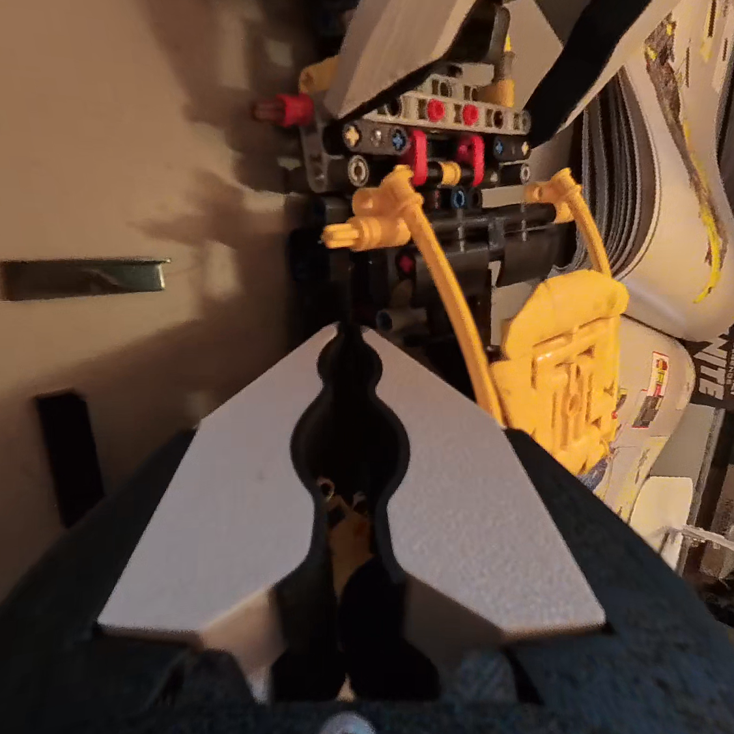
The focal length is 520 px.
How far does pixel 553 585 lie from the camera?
0.068 m

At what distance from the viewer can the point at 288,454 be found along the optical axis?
8.9cm

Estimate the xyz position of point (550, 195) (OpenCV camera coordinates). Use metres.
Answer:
(0.060, -0.055, 0.174)

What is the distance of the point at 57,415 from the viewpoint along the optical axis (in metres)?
0.116

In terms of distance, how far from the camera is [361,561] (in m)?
0.135

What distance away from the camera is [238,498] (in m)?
0.081

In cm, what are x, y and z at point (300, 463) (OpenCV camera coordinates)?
(-1.1, 1.7, 8.9)

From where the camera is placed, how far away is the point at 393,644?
0.422 feet

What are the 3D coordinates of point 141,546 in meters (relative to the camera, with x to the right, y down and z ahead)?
(-0.032, 0.026, 0.072)

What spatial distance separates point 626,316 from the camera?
30.2 centimetres

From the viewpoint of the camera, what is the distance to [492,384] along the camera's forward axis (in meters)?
0.124

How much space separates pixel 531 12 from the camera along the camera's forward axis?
0.720 feet
